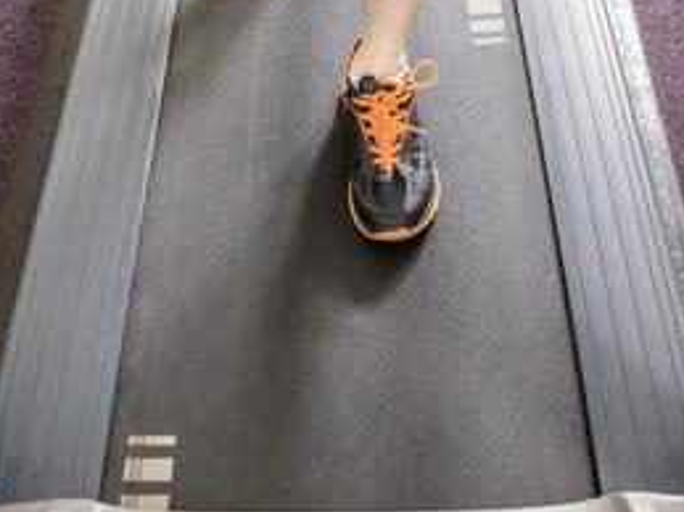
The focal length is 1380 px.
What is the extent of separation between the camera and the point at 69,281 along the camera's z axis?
148cm

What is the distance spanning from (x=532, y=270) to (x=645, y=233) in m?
0.14

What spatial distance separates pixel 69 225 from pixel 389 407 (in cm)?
44

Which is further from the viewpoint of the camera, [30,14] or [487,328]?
[30,14]

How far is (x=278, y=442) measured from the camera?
1.32 m

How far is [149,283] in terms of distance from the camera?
150cm

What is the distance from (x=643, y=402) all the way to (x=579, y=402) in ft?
0.20

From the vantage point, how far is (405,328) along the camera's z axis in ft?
4.73

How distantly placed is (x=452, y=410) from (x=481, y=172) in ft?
1.23

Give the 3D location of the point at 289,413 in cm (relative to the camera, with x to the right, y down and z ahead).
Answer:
(-5, 15, 135)

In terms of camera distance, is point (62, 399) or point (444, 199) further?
point (444, 199)

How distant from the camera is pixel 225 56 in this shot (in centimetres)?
181

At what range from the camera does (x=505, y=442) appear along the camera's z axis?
1.32m

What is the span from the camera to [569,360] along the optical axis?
1.40m

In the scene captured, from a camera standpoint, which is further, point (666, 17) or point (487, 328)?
point (666, 17)

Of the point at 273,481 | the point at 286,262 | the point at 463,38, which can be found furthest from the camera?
the point at 463,38

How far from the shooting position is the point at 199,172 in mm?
1641

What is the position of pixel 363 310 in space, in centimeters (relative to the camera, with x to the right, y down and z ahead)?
(2, 6, 146)

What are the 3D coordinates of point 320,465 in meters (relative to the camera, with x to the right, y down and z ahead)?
(-0.02, 0.19, 1.30)

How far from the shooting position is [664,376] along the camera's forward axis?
53.6 inches

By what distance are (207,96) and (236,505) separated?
66 cm

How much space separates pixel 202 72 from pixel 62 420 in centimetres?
62

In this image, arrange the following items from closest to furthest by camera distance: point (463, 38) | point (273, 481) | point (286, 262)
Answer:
point (273, 481), point (286, 262), point (463, 38)
